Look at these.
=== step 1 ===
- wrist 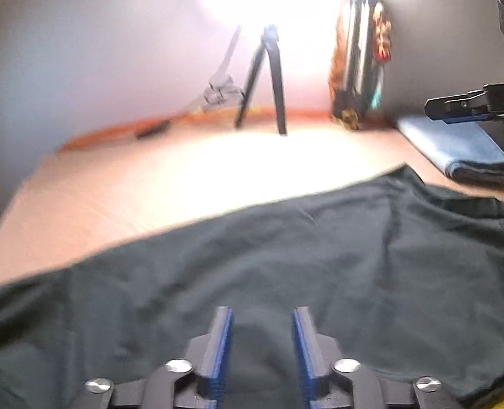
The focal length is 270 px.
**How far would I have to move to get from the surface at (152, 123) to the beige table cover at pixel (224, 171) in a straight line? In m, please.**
0.260 m

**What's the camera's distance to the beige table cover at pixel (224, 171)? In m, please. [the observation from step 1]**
0.337 m

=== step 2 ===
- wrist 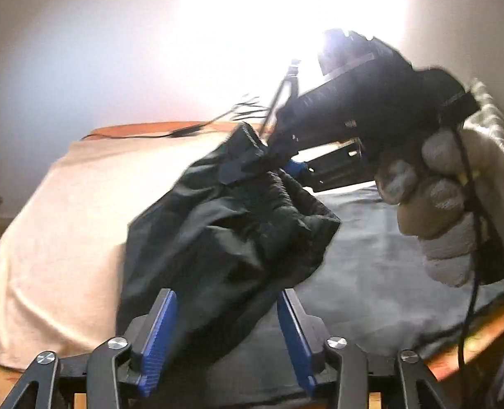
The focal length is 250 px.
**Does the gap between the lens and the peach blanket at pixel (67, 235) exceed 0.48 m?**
no

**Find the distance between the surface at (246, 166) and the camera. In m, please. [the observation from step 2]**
0.158 m

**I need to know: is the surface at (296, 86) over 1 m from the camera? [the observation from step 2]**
no

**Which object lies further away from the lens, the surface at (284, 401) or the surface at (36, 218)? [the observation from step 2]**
the surface at (36, 218)

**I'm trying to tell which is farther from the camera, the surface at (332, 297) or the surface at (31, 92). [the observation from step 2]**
the surface at (31, 92)

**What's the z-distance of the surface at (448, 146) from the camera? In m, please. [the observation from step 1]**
0.387 m

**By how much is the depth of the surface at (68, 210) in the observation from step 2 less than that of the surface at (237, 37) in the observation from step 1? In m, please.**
0.186 m

